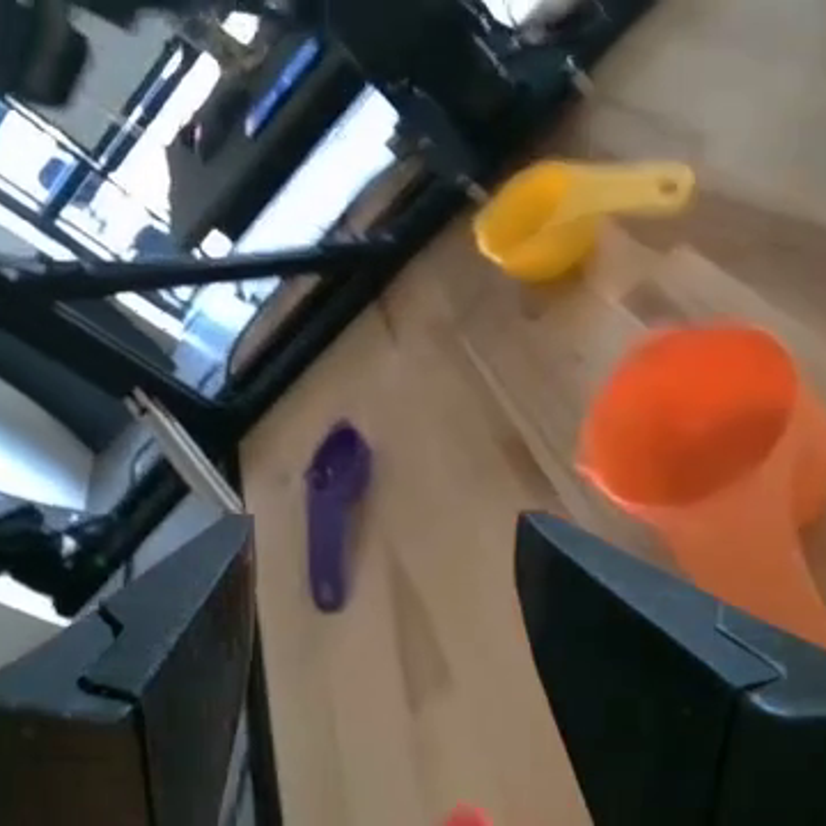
> Which of the yellow plastic measuring cup near (535, 226) or the orange cup near (710, 443) would a right-to-left scan of the image pass over first?
The orange cup.
> Moving the center of a region of interest from the yellow plastic measuring cup near (535, 226) over to the orange cup near (710, 443), is the horizontal move to the right or left?
Right.
> If you read the image row by row starting at the bottom edge, which of the yellow plastic measuring cup near (535, 226) or the orange cup near (710, 443) comes up first?
The orange cup.
